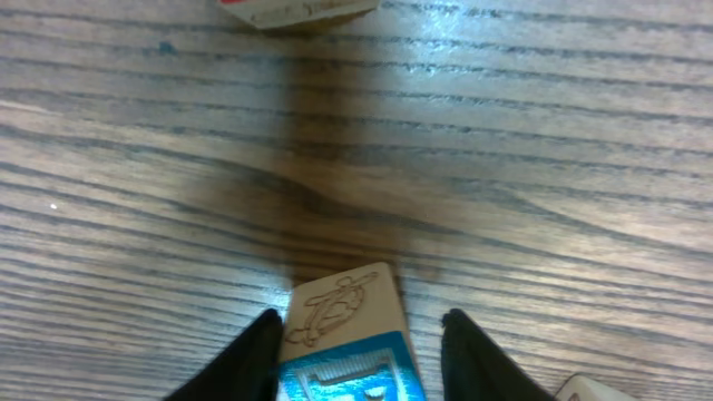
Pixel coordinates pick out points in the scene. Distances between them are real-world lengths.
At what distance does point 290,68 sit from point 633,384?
0.498ft

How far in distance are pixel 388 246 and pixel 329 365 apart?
0.04 m

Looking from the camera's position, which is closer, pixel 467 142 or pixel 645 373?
pixel 467 142

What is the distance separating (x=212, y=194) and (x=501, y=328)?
96mm

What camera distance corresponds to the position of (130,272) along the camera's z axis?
104 mm

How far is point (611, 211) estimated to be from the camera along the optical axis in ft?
0.34

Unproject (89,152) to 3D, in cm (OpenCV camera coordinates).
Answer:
(-6.9, -1.3, 9.2)

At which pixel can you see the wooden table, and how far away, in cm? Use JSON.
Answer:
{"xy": [524, 167], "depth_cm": 9.7}

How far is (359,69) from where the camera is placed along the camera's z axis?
88 millimetres

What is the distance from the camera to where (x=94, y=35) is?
0.08 metres

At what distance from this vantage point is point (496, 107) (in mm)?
92

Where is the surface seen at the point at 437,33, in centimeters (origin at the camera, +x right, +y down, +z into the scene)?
(1.9, -4.0, 8.6)

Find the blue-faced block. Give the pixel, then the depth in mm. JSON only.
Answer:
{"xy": [339, 303], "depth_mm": 92}

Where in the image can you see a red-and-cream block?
[292,9]

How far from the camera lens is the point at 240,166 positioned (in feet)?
0.31

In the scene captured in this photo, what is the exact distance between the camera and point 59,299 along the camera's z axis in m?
0.11

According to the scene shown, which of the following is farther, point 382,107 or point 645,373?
point 645,373

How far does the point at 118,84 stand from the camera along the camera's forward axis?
0.09 m

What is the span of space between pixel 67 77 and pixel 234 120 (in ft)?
0.13
